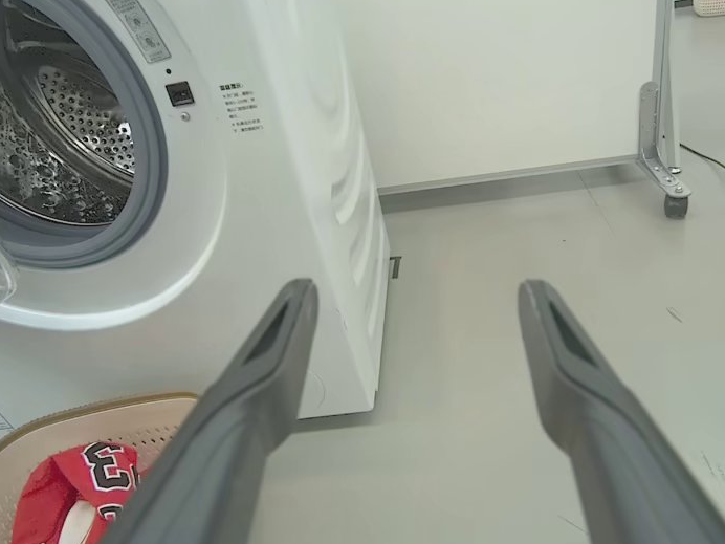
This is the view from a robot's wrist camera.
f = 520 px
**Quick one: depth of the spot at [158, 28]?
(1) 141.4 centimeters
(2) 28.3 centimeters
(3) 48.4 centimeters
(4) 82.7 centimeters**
3

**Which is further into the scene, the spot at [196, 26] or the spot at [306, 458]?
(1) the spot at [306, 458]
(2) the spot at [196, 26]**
1

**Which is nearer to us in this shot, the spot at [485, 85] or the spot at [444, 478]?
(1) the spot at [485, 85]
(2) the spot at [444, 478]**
2

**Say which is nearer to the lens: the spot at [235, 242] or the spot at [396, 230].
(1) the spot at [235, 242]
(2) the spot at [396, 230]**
1

